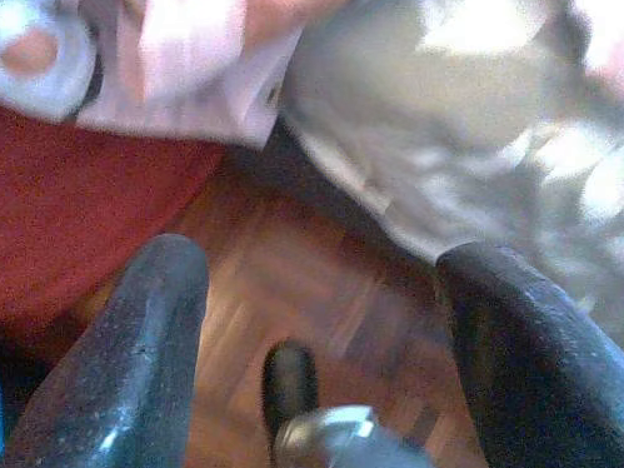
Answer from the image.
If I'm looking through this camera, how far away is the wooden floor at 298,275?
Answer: 66.4 centimetres.
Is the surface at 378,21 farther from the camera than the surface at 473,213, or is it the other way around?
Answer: The surface at 473,213.
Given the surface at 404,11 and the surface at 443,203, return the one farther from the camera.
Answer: The surface at 443,203.
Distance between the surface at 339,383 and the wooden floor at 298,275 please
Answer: 14.9 centimetres.
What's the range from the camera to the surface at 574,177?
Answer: 28.9 centimetres.
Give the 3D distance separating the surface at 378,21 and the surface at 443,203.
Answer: 14.9 centimetres.
